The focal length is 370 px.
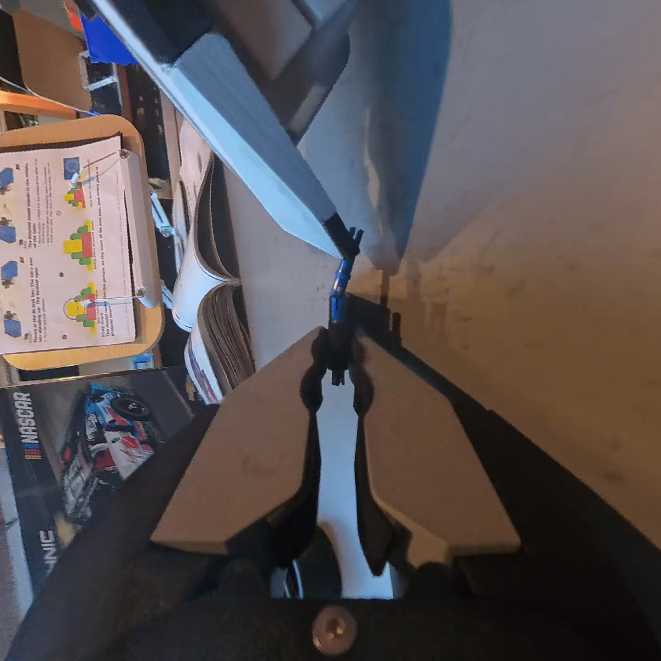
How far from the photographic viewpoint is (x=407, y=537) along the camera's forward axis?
0.205 ft

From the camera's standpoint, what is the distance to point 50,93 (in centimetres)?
169.5

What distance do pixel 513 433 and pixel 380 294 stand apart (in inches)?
2.73

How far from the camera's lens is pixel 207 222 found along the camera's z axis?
1.138 feet

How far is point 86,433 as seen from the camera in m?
0.539

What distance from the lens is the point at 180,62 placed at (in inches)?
3.66

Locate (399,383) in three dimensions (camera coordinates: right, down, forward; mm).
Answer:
(19, 15, 101)

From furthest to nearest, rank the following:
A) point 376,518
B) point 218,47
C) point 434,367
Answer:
point 434,367 → point 218,47 → point 376,518

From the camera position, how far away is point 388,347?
13.9 centimetres

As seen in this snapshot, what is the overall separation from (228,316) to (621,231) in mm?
286

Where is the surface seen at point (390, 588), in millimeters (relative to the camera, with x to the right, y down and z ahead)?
(26, 110, 147)

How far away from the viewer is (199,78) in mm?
95

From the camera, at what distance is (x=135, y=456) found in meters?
0.565

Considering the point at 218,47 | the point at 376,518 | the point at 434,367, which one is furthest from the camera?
the point at 434,367

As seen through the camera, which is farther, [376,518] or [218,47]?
[218,47]

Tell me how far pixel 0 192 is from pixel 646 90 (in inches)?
28.80

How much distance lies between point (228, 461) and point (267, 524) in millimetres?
18

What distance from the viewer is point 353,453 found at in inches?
6.71

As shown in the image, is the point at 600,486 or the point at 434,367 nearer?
the point at 600,486

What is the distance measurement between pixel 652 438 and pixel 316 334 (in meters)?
0.089

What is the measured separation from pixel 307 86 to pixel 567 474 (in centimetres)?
12.2

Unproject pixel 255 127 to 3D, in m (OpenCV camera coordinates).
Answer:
(-0.019, -0.051, 0.103)
